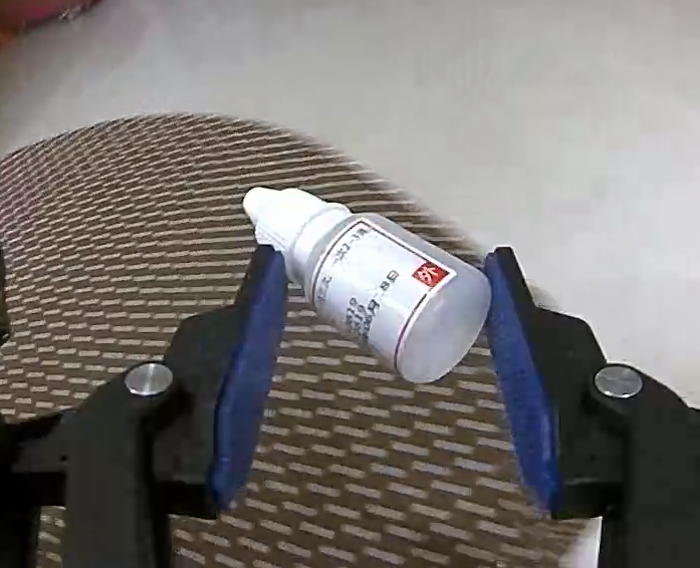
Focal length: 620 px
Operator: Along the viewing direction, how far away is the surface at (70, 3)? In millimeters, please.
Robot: 2808 millimeters
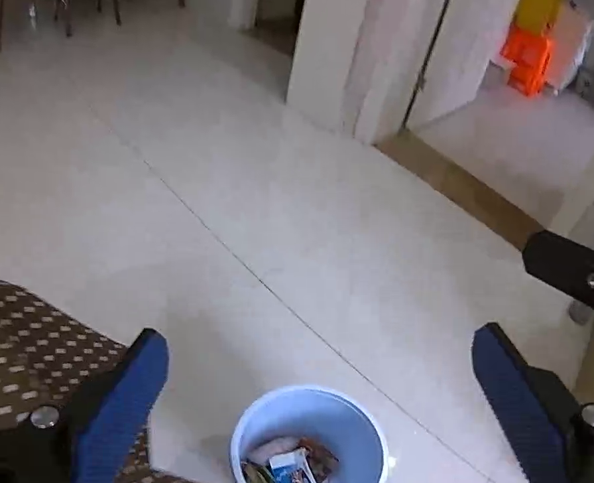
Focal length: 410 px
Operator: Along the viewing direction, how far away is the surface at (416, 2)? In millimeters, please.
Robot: 1317 millimeters
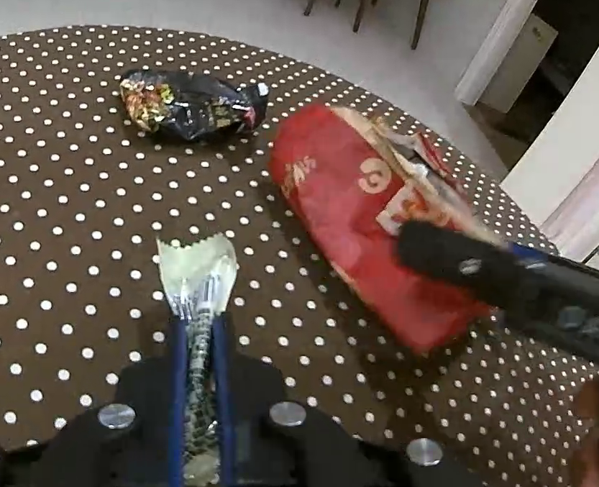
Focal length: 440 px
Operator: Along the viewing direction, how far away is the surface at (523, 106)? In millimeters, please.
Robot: 3118 millimeters
